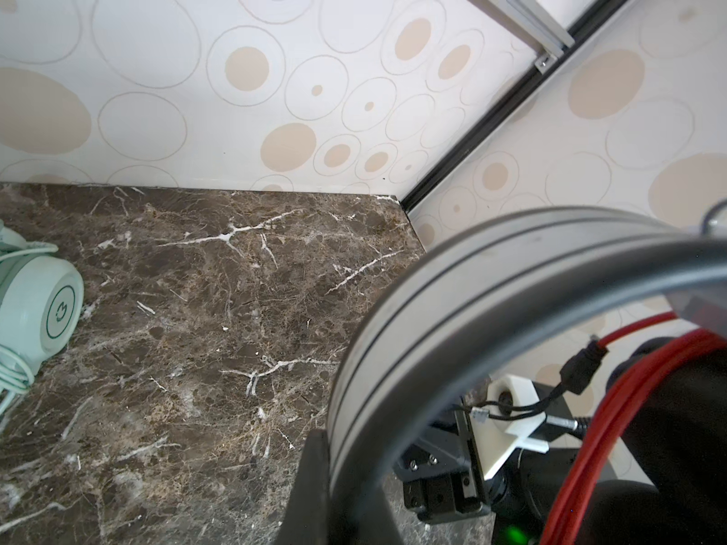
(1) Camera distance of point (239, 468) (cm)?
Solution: 36.3 cm.
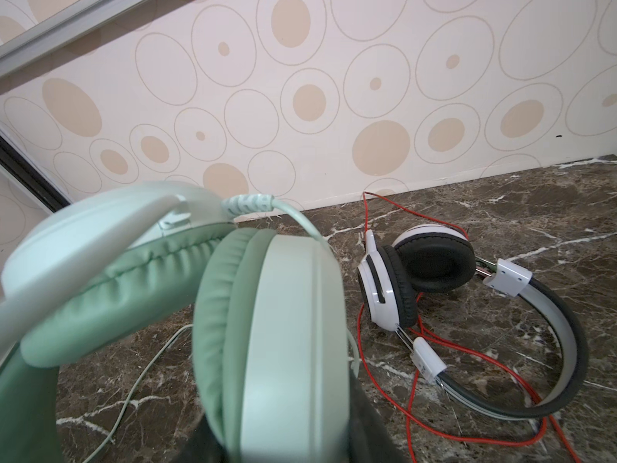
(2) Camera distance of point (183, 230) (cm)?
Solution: 9.9 cm.
